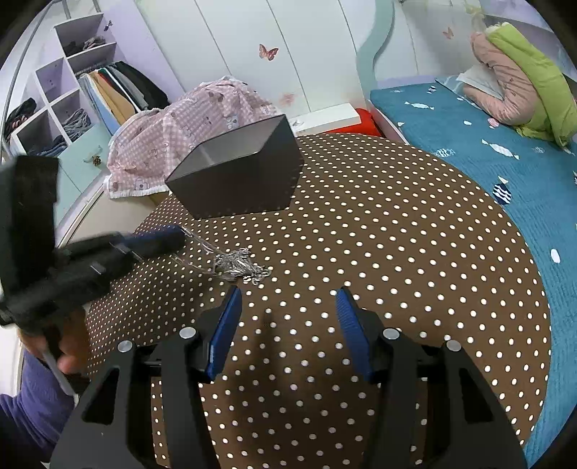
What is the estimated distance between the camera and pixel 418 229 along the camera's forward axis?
0.502ft

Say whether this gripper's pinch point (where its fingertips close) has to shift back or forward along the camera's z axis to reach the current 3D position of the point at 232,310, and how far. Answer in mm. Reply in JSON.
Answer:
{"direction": "back", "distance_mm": 30}

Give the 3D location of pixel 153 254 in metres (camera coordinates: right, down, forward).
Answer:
(-0.090, 0.013, 0.129)

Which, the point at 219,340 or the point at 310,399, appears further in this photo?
the point at 310,399

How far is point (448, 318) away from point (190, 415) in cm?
13.9

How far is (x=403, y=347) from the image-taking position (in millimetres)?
64

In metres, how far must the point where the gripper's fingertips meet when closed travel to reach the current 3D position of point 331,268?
0.047

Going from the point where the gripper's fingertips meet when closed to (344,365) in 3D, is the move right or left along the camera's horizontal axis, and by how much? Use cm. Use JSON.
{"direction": "right", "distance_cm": 3.2}

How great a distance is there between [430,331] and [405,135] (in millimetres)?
893

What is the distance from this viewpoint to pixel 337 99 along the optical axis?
1234 millimetres

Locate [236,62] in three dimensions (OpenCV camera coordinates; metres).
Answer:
(-0.325, -1.087, 1.060)

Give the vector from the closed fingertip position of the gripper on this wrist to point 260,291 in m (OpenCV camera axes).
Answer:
(-0.023, 0.008, 0.042)

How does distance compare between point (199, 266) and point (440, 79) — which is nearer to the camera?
point (199, 266)

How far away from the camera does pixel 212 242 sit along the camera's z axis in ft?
0.772

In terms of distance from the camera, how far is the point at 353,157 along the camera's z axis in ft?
0.804

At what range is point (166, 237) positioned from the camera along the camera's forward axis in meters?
0.140

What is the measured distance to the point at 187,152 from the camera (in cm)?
74.4

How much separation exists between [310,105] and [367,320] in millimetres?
1499

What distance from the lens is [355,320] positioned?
3.42 inches

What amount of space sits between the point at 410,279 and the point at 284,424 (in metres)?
0.123

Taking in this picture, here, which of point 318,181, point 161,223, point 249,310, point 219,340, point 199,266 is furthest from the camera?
point 161,223

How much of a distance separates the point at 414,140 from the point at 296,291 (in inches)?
32.21

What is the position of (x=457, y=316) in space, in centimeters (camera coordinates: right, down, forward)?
(10.4, 5.0, 10.1)

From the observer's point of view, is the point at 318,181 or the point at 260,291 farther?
the point at 318,181

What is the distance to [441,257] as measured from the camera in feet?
0.428

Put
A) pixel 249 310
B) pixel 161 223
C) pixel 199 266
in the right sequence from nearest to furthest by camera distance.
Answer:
pixel 249 310 < pixel 199 266 < pixel 161 223

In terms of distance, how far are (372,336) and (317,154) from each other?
249mm
